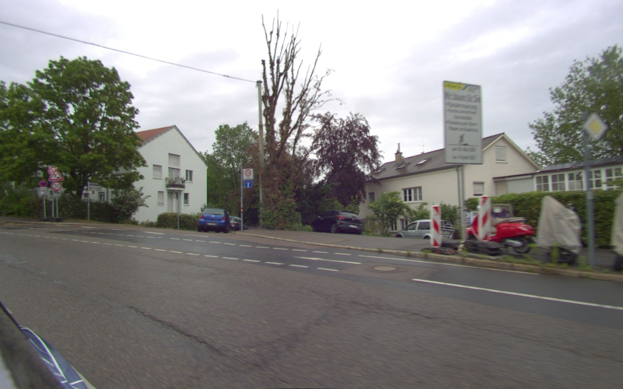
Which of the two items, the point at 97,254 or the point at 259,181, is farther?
the point at 259,181

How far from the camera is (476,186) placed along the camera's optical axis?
80.4 feet

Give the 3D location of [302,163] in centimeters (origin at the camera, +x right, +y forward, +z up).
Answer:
(-27, 1925, 172)

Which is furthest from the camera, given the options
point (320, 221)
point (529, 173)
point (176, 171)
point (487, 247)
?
point (176, 171)

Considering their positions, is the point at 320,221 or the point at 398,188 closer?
the point at 320,221

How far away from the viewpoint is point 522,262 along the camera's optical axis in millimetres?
6754

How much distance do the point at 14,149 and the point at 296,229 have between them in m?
20.0

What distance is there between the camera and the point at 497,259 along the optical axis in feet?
23.3

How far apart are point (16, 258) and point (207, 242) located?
5258mm

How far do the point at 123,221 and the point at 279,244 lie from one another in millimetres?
19947

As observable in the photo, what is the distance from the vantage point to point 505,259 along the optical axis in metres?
7.28

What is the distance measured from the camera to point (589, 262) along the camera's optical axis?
663cm

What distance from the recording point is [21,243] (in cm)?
1166

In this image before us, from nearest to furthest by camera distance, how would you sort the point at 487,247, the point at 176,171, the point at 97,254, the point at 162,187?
1. the point at 487,247
2. the point at 97,254
3. the point at 162,187
4. the point at 176,171

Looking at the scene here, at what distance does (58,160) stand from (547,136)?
130 ft

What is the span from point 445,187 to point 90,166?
26387 mm

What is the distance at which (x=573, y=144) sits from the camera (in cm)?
2876

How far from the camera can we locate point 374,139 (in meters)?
33.9

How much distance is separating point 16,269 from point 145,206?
27.0 m

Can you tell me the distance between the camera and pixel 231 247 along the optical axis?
10714 millimetres

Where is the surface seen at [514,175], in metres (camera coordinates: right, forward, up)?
(16.77, 26.17, 1.43)

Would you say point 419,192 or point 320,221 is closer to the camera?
point 320,221

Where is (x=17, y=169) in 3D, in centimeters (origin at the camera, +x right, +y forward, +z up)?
(-1933, 2163, 153)
